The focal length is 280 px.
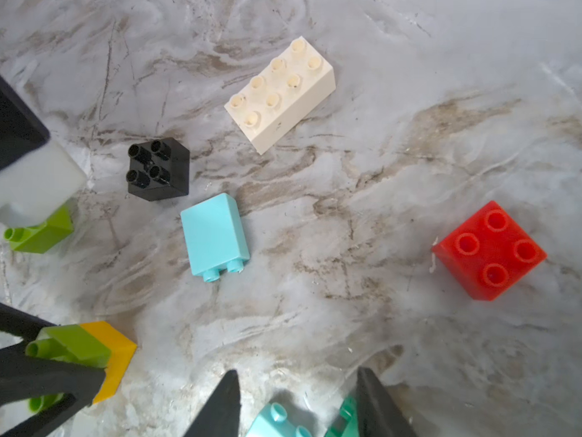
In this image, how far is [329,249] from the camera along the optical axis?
16.4 cm

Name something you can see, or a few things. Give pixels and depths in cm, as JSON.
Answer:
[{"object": "light-blue rectangular plastic brick", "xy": [214, 234], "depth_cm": 16.7}, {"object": "red square four-stud plastic brick", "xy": [489, 250], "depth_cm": 12.5}, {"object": "black square studded plastic brick", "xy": [159, 169], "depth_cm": 17.6}, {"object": "long white eight-stud plastic brick", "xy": [279, 93], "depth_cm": 17.2}]

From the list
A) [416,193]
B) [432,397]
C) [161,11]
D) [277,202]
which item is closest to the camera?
[432,397]

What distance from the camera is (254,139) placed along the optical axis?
17.1 centimetres

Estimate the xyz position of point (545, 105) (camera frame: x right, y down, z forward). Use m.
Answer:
(0.139, -0.057, 0.151)

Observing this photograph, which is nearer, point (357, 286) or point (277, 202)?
point (357, 286)

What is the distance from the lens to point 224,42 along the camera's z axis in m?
0.218

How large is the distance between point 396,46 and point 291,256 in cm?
14.1

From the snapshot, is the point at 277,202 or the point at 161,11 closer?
the point at 277,202

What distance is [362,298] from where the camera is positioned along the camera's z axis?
154 millimetres

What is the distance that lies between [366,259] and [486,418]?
8.8cm

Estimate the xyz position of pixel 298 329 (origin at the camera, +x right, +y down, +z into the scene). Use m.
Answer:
(0.004, 0.058, 0.159)

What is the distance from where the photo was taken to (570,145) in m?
0.143

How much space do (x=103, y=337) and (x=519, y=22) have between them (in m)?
0.302

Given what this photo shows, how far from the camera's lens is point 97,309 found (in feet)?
0.639

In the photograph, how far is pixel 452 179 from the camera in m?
0.155

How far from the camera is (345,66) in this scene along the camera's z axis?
0.187 m

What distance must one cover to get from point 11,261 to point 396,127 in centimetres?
29.5
